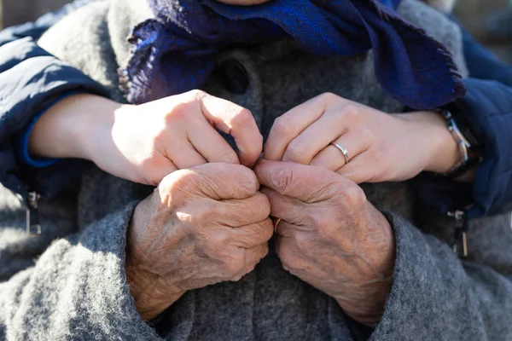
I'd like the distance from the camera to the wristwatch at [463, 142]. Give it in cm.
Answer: 54.9 cm
